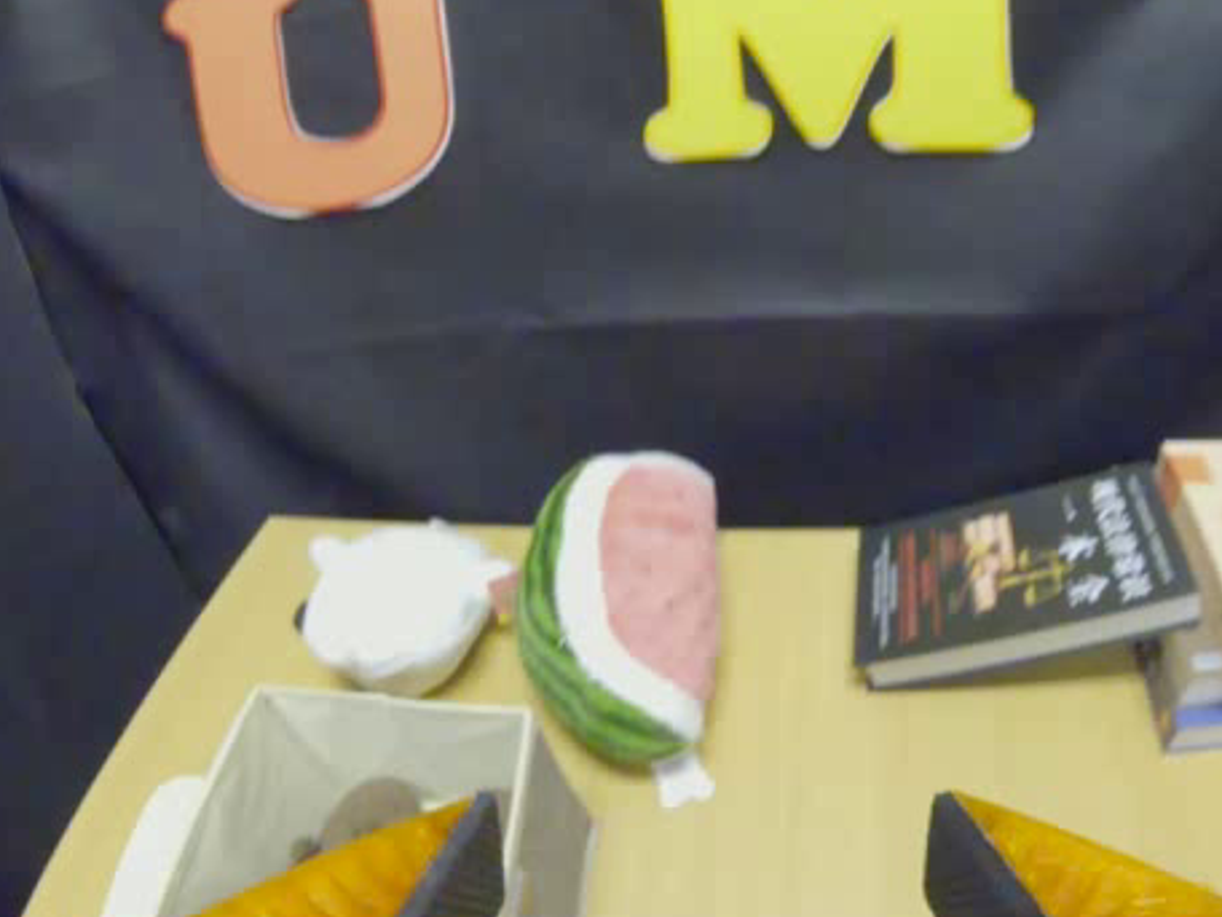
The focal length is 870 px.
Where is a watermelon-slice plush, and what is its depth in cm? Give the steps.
Location: (615, 599)
Endpoints: (515, 608), (719, 608)
Span in pixels = 719 − 515 = 204 px
Physical span ≈ 14.9 cm
Distance from the camera = focal length × physical span ÷ span in pixels = 870 × 14.9 ÷ 204 = 63.5 cm
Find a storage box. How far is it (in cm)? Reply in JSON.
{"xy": [317, 738], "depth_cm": 48.9}
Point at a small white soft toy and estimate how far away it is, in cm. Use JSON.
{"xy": [400, 585], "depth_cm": 65.1}
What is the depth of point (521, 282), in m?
0.843
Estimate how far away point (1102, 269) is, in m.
0.790
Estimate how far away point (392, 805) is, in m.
0.488
